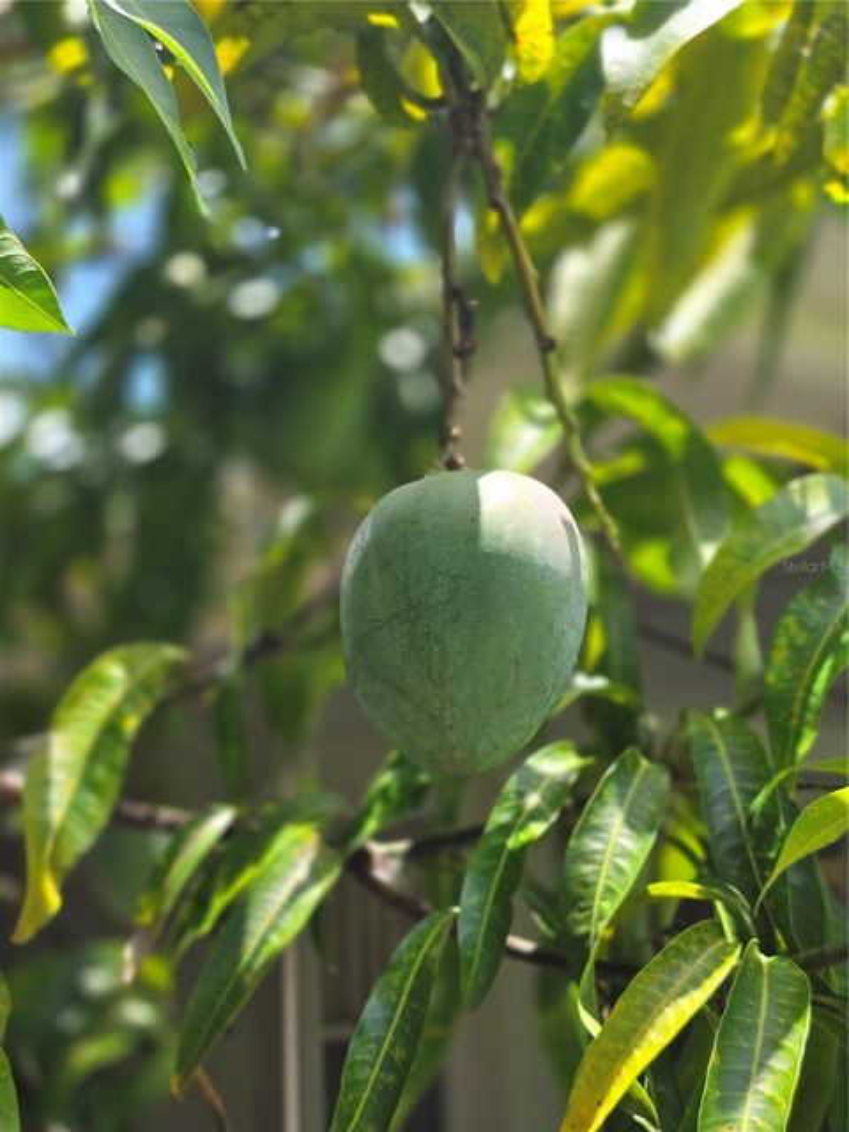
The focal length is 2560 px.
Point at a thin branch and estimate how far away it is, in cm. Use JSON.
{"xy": [536, 315], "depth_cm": 99.7}
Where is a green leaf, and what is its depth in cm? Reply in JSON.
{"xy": [84, 768], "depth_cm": 110.2}
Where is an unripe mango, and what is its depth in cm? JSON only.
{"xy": [462, 616], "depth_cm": 84.2}
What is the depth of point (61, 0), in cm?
116.6
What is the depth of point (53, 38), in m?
1.166
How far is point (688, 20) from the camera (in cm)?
92.9
